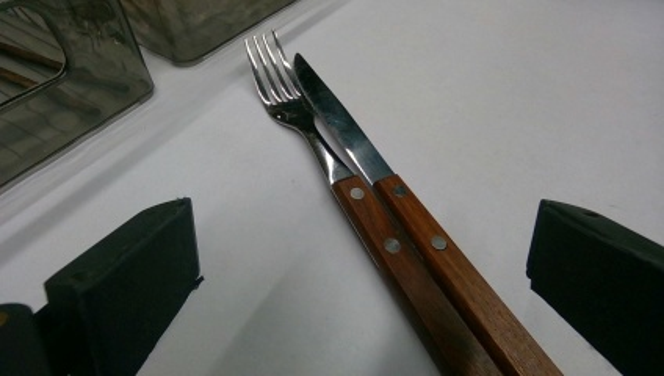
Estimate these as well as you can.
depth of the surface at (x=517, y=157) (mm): 176
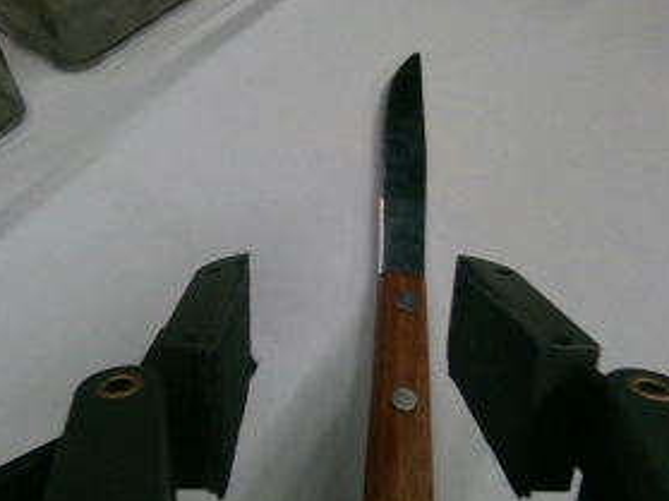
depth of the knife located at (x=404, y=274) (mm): 149
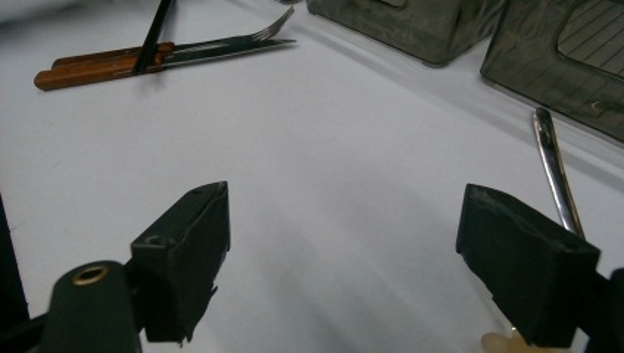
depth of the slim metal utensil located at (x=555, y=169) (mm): 161
